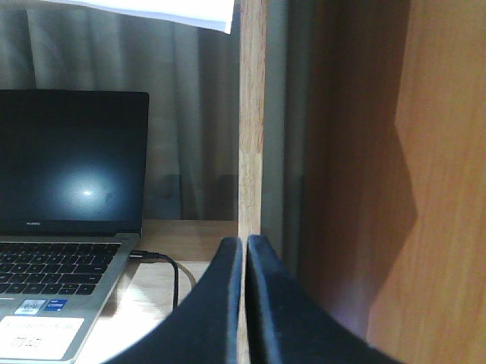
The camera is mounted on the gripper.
Prompt: Forward gap along the approach axis between gripper tips and the paper at [27, 337]? Measure in centimeters.
Response: 17.1 cm

Prompt: Please say whether the paper at [27, 337] lies to the right of the robot's hand. Yes or no?
Response: no

